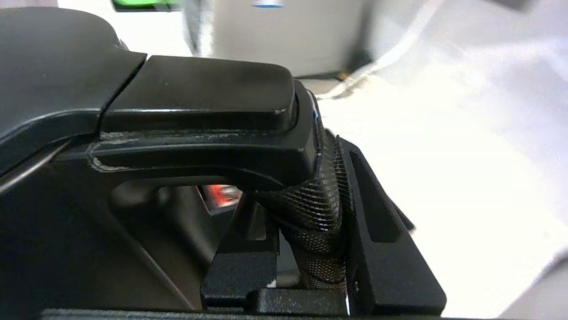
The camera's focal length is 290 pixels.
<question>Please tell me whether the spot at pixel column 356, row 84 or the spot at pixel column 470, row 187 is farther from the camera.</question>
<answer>the spot at pixel column 356, row 84</answer>
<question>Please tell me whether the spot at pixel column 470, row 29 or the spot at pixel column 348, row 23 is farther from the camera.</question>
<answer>the spot at pixel column 348, row 23</answer>
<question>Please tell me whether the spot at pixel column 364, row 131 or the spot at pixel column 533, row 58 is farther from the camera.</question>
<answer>the spot at pixel column 364, row 131</answer>
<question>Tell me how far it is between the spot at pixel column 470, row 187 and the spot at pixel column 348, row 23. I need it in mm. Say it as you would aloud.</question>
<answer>four hundred eighteen millimetres</answer>
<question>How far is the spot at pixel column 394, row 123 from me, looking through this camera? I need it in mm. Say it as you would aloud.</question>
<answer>six hundred forty-eight millimetres</answer>
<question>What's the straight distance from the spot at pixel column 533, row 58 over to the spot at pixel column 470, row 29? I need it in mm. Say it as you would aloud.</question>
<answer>one hundred thirteen millimetres</answer>
